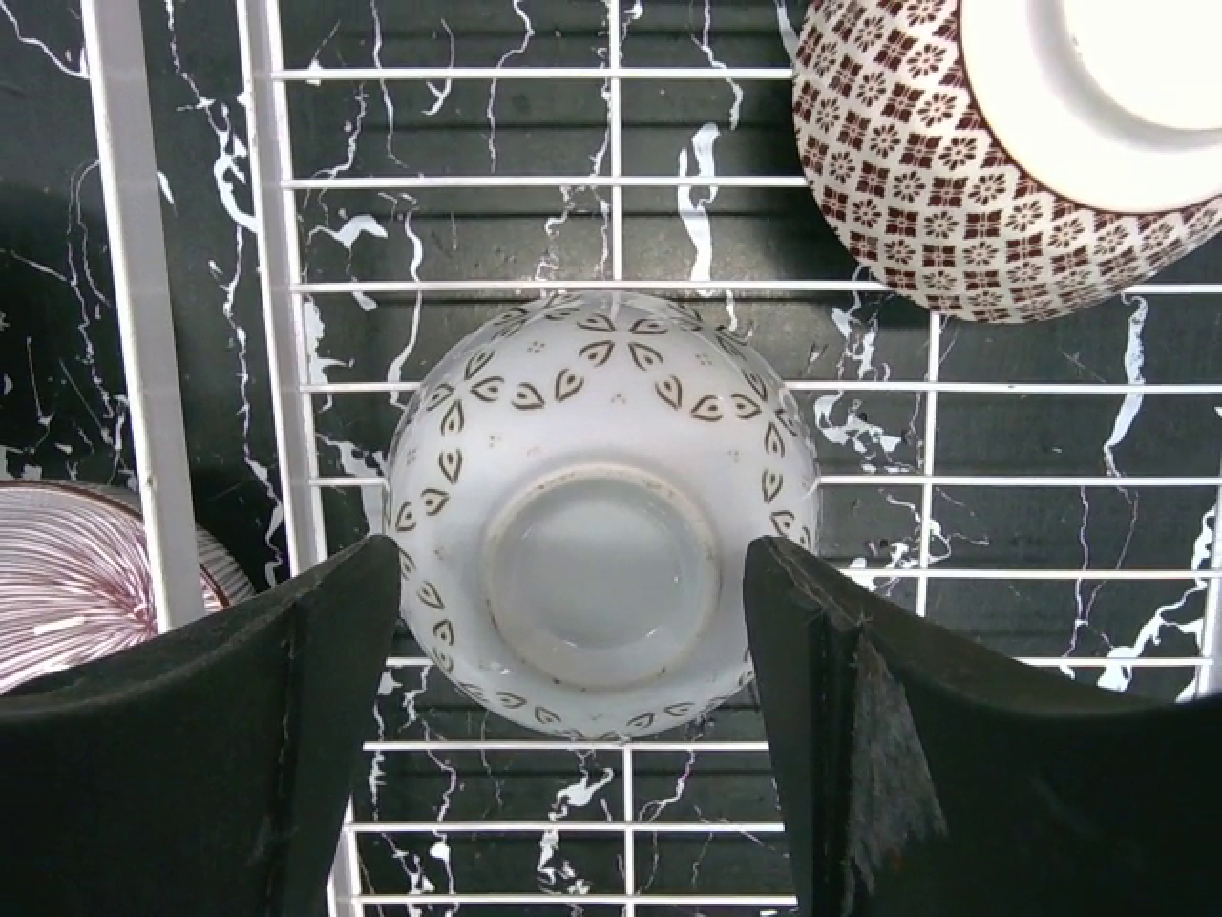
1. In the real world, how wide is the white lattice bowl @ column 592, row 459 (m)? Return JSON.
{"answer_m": 0.081}
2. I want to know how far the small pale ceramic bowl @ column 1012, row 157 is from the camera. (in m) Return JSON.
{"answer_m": 0.143}
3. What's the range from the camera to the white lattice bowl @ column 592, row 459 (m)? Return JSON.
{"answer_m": 0.145}
